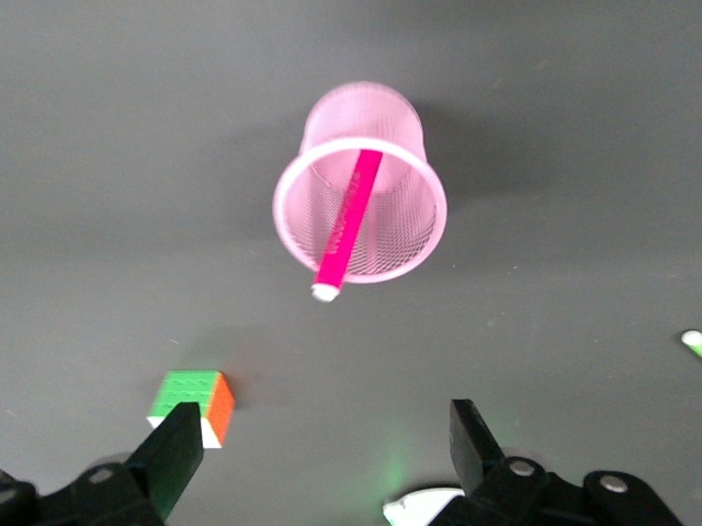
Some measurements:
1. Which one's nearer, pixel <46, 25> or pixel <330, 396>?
Pixel <46, 25> is nearer.
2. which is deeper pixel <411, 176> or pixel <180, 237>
Farther: pixel <180, 237>
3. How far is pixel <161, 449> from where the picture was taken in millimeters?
Pixel <161, 449> sits about 120 millimeters away.
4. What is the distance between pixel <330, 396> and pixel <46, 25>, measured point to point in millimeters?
roughly 408 millimeters
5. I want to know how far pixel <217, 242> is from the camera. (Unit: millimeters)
Close to 353 millimeters.
